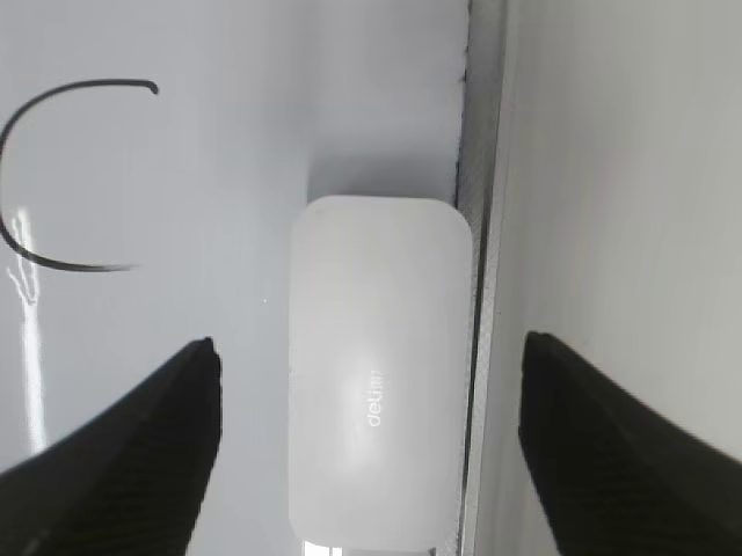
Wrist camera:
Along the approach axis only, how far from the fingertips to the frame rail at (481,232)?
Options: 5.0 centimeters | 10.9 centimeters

10.9 centimeters

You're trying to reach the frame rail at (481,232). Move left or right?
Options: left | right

right

